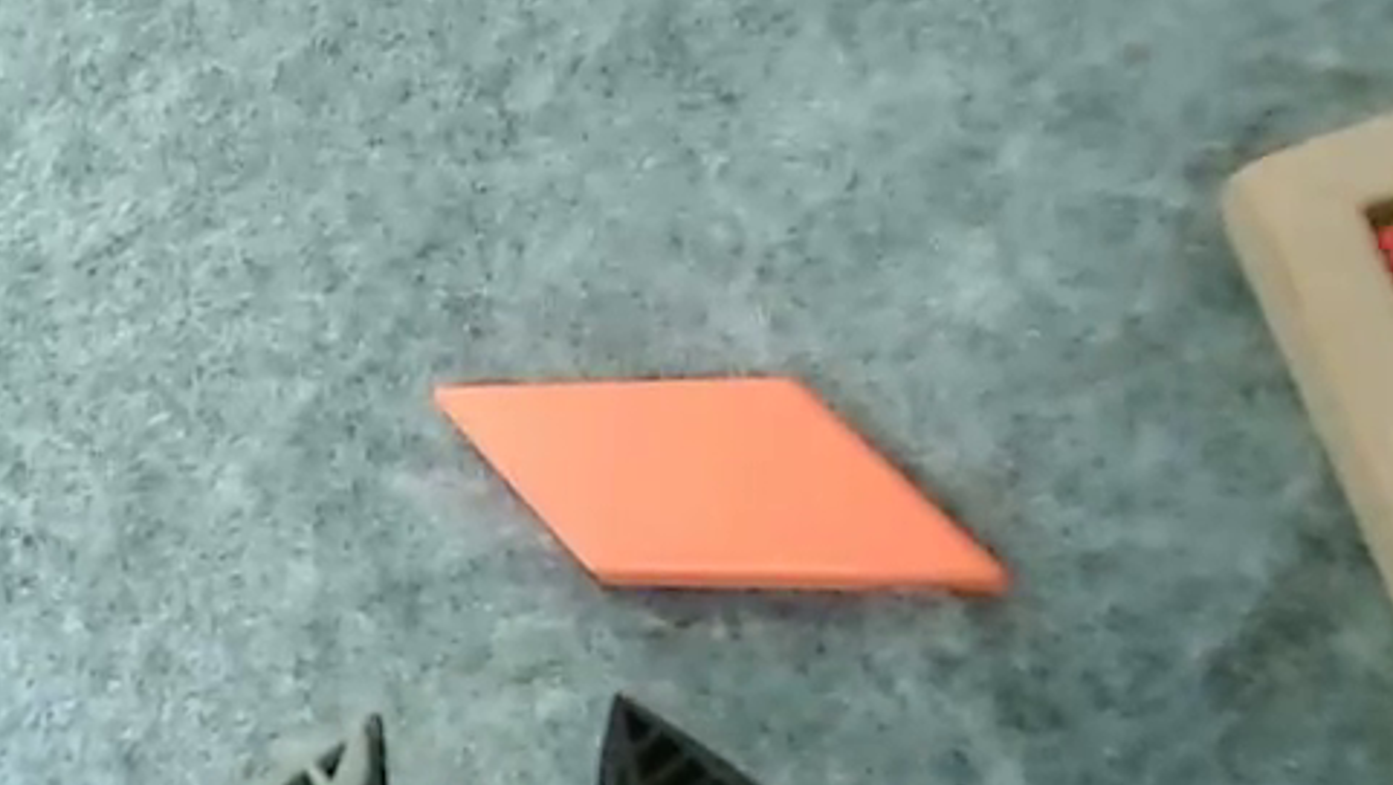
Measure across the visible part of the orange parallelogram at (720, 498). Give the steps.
Real span: about 2.5 cm
Opposite edges: (719, 589), (722, 378)
Span in the image = sqrt((722 - 719)^2 + (589 - 378)^2) = 211 px
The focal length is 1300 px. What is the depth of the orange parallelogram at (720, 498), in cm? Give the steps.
Depth = focal length * real span / span in the image = 1300 * 2.5 / 211 = 15.4 cm
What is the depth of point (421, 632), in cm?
16.7
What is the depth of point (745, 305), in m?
0.163
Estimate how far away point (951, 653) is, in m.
0.147
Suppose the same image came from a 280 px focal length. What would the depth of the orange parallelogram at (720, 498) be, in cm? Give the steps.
Depth = focal length * real span / span in the image = 280 * 2.5 / 211 = 3.3 cm
